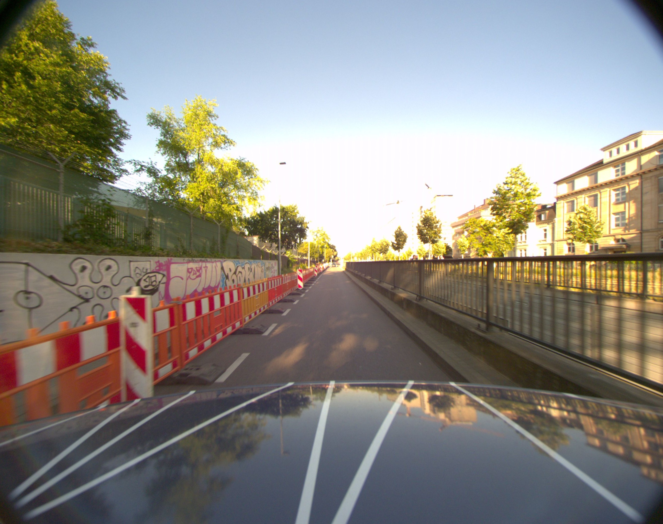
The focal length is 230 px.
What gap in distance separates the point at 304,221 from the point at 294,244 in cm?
928

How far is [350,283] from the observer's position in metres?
17.6

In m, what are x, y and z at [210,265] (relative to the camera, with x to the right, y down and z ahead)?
(-4.75, 0.02, 9.01)

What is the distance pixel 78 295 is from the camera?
440 cm

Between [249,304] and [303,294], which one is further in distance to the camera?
[303,294]

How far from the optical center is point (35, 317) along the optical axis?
12.3 ft

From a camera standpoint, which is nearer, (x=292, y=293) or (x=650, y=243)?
(x=292, y=293)

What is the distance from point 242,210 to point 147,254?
1263 inches

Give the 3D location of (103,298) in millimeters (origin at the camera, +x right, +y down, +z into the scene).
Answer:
(-4800, 718, 4868)

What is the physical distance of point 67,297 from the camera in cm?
421

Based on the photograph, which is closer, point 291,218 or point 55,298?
point 55,298

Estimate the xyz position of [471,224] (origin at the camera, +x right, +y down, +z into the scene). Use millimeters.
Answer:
(34983, -10279, 58872)

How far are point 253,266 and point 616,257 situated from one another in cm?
4687

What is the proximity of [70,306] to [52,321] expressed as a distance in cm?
35

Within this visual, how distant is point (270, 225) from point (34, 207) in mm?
50980

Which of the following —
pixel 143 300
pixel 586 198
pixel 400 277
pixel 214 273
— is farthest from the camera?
pixel 586 198

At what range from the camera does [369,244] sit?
51.1 m

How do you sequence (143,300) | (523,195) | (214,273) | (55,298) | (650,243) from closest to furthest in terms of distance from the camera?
(55,298)
(143,300)
(214,273)
(523,195)
(650,243)

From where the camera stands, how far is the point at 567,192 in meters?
41.5

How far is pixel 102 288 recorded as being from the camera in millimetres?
4812

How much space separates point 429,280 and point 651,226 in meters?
48.1

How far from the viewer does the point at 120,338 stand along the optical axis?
6.76 feet

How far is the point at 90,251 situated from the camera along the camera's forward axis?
6083 millimetres
